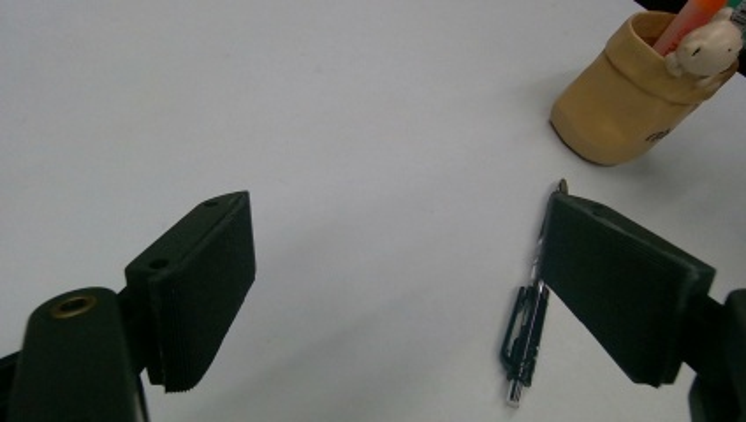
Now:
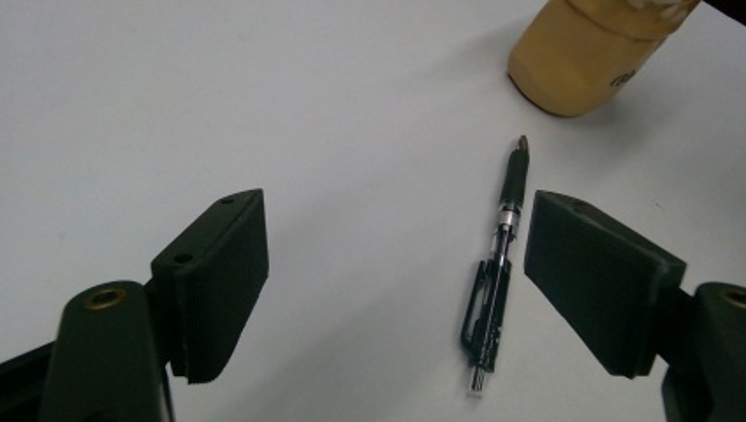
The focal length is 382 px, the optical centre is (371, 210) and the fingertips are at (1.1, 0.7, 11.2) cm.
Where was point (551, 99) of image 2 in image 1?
[590, 148]
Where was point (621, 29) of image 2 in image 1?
[660, 92]
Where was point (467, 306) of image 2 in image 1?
[507, 326]
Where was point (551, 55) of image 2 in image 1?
[593, 109]
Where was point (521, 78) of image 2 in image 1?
[563, 126]
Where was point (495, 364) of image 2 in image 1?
[532, 379]
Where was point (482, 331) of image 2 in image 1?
[521, 348]
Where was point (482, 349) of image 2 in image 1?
[521, 364]
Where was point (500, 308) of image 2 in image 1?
[538, 330]
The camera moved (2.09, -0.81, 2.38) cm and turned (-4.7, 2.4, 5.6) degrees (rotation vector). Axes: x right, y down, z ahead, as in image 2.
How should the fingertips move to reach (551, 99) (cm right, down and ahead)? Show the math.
Match in image 1: (590, 148)
Lens distortion: small
Without the rotation = (590, 148) rotated by (4.7, -2.4, -5.6) degrees = (565, 97)
Parallax in x = 565 − 551 = 14 px
Pixels from centre = 565 − 371 = 194 px
Depth = (focal length × move right − pixels from centre × move ahead) / parallax = (382 × 2.09 − 194 × 2.38) / 14 = (798.38 − 461.72) / 14 = 336.66 / 14 = 24.0 cm
Right of the camera = (x − centre x) × depth / focal length = (551 − 371) × 24.0 / 382 = 11.3 cm
Down from the camera = (y − centre y) × depth / focal length = (99 − 210) × 24.0 / 382 = -7.0 cm
Offset = (right, down, depth) − fingertips = (11.3, -7.0, 24.0) − (1.1, 0.7, 11.2) = (10.2, -7.7, 12.8) cm
Between the fingers? no
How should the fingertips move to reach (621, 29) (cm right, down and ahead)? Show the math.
Match in image 1: (660, 92)
Lens distortion: small
Without the rotation = (660, 92) rotated by (4.7, -2.4, -5.6) degrees = (630, 34)
Parallax in x = 630 − 621 = 9 px, too small to triangulate
Estimated depth ≈ 19.7 cm
Right of the camera ≈ 13.1 cm
Down from the camera ≈ -9.5 cm
Offset = (right, down, depth) − fingertips = (13.1, -9.5, 19.7) − (1.1, 0.7, 11.2) = (12.0, -10.2, 8.5) cm
Between the fingers? no
